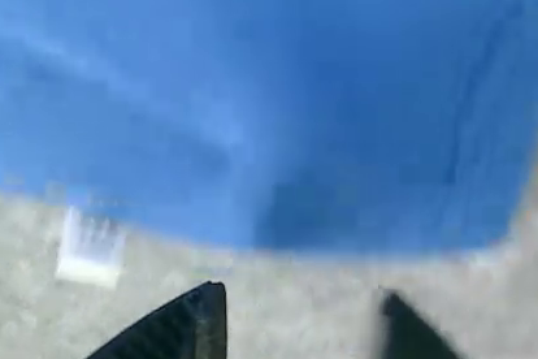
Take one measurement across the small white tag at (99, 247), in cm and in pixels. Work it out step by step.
True size ≈ 1.8 cm
Edges: (60, 240), (122, 252)
Apparent size = √((122 - 60)² + (252 - 240)²) = 63 px
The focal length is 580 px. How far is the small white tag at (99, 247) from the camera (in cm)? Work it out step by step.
Distance from the camera = focal length · true size / apparent size = 580 · 1.8 / 63 = 16.6 cm
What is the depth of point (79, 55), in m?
0.123
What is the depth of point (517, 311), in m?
0.160
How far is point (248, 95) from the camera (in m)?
0.124
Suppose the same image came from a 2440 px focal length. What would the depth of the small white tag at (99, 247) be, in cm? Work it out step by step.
Distance from the camera = focal length · true size / apparent size = 2440 · 1.8 / 63 = 69.7 cm
